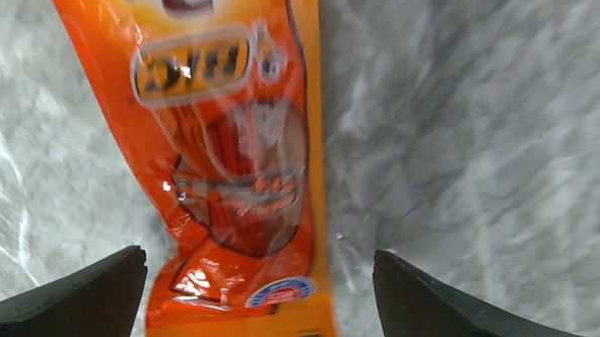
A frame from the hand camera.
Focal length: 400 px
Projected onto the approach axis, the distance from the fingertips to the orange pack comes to 15 millimetres.
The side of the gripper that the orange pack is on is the left.
